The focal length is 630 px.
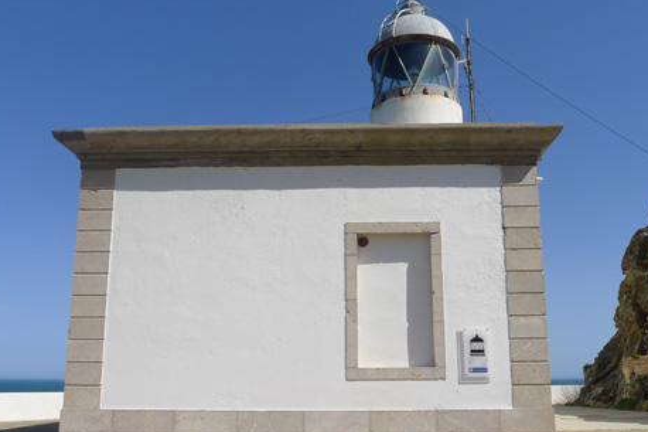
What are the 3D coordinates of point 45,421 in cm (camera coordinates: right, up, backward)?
(-730, -539, -1655)

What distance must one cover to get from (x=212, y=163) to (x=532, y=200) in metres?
4.28

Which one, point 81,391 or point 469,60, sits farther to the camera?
point 469,60

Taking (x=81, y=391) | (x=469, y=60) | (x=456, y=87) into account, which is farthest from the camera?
(x=469, y=60)

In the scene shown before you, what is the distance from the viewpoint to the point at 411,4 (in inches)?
553

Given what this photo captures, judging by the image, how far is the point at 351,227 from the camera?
823 cm

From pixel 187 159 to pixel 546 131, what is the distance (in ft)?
15.7

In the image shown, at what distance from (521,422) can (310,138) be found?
447cm

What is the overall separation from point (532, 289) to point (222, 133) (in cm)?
449

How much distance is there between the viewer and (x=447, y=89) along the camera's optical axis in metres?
12.6

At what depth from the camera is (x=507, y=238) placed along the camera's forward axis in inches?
317

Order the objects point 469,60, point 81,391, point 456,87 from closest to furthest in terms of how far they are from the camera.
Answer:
1. point 81,391
2. point 456,87
3. point 469,60

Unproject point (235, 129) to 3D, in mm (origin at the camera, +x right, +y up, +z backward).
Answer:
(-1162, 1135, -8377)

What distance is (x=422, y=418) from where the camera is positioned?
7.58 m

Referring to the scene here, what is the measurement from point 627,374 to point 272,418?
1174cm

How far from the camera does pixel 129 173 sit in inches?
341

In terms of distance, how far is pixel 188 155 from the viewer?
859 centimetres

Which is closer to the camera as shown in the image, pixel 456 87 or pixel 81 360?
pixel 81 360

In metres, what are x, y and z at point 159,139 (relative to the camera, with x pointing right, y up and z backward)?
(-2.19, 1.02, -8.51)

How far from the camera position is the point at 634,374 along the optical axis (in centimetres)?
1525

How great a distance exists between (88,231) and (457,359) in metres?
5.12

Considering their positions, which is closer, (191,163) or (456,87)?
(191,163)

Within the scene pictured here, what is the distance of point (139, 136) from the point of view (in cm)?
851
